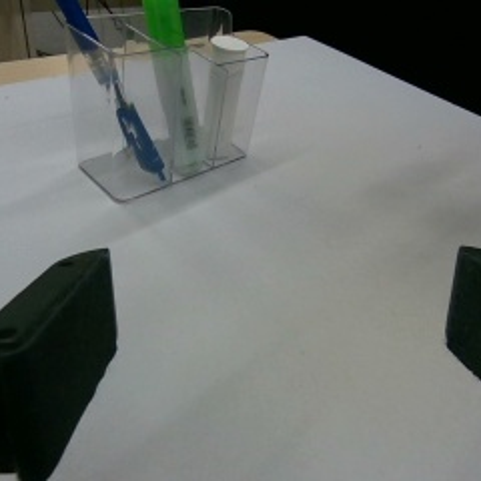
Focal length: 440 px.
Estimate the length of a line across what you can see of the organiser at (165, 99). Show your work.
Real size: about 13.5 cm
Edges: (72, 111), (260, 95)
Apparent size = sqrt((260 - 72)^2 + (111 - 95)^2) = 189 px
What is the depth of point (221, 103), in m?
0.306
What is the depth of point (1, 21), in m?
1.587
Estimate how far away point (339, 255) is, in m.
0.298
